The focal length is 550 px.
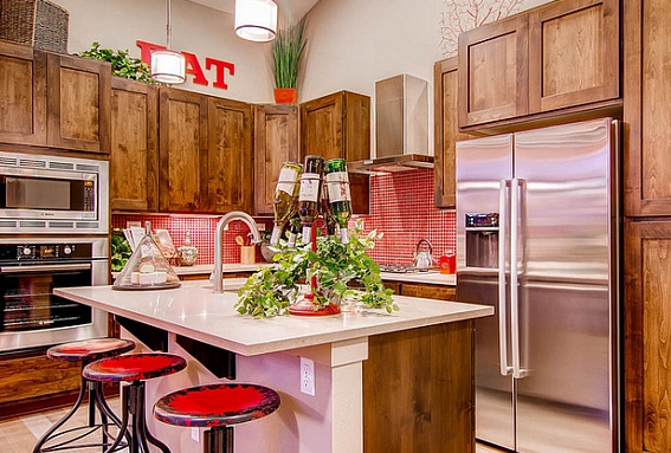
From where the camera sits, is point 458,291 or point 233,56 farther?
point 233,56

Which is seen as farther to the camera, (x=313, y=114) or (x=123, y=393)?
(x=313, y=114)

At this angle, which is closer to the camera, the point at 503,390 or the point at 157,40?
the point at 503,390

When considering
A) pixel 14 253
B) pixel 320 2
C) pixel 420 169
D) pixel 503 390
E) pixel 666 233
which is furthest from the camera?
pixel 320 2

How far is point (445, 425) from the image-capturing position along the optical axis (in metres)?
1.96

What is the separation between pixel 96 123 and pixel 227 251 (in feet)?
5.83

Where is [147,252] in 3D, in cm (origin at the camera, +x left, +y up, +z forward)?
(99, -14, 300)

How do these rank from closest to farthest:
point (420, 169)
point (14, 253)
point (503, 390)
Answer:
1. point (503, 390)
2. point (14, 253)
3. point (420, 169)

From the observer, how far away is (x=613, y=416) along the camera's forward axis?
246 centimetres

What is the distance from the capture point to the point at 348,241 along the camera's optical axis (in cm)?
189

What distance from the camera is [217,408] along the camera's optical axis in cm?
169

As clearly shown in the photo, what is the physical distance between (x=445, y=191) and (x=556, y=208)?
1.20m

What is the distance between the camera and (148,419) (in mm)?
2958

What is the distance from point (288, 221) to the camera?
6.77ft

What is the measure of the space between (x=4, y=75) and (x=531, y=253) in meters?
3.51

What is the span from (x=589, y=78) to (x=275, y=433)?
87.4 inches

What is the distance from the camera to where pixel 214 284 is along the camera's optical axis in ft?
9.22

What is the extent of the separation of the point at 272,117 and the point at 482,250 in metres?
2.80

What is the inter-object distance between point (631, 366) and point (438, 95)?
2.21m

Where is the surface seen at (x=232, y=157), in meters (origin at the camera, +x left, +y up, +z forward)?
(0.92, 0.62, 5.07)

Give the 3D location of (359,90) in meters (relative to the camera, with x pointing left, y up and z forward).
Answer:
(-0.23, 1.25, 5.07)

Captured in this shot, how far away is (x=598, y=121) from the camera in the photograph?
99.0 inches

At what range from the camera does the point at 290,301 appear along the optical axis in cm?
192
